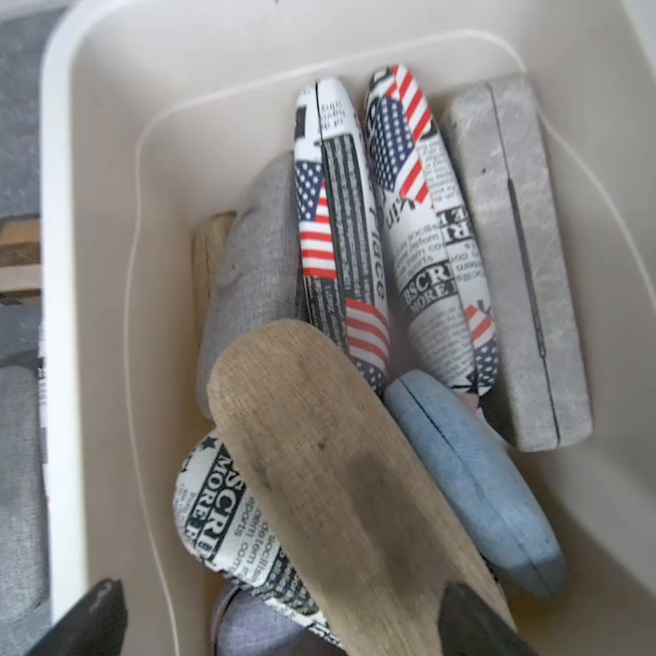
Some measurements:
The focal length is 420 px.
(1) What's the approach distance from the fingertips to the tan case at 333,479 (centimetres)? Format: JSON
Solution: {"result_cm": 4.5}
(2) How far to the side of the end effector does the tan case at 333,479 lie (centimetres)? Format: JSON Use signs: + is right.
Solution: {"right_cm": 1.4}
